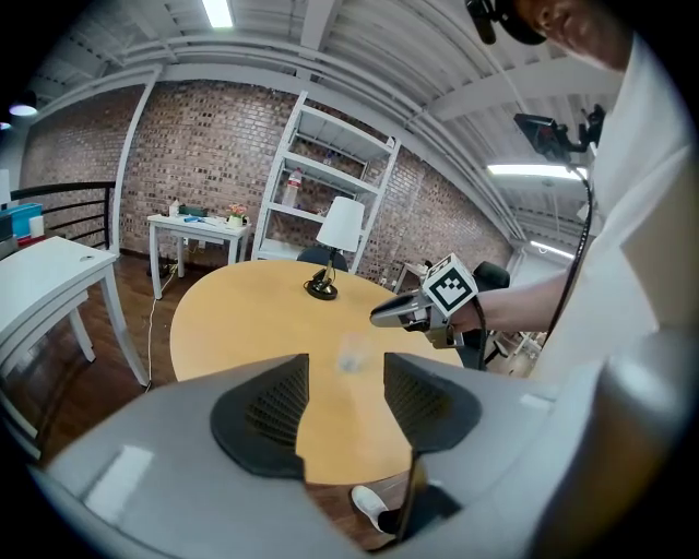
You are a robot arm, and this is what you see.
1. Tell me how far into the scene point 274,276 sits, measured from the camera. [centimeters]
The camera is 67.9 centimeters from point 274,276.
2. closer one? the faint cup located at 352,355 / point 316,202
It's the faint cup located at 352,355.
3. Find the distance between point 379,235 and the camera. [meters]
2.422 meters from the camera.
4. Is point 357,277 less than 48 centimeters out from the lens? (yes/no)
no
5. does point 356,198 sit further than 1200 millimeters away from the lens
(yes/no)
yes
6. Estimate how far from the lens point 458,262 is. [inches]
9.1 inches, roughly.
